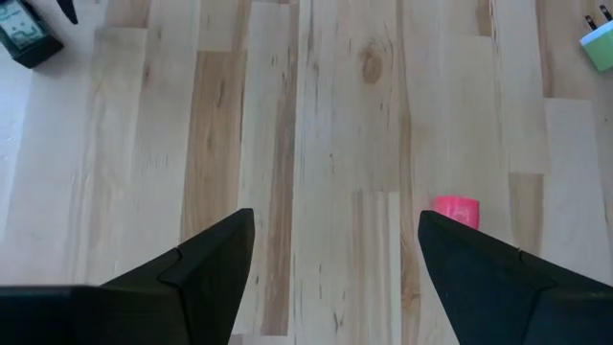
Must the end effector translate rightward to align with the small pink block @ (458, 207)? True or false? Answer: True.
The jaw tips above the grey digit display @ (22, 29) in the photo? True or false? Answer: False.
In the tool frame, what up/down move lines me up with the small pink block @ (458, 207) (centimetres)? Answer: Down 4.5 cm.
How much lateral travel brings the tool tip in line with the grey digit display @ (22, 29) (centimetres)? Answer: Left 24.5 cm.
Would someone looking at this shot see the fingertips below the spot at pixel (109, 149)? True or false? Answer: True.
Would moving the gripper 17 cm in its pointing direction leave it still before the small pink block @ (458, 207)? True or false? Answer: False.
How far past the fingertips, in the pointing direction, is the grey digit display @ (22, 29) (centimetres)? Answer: About 18.0 cm.
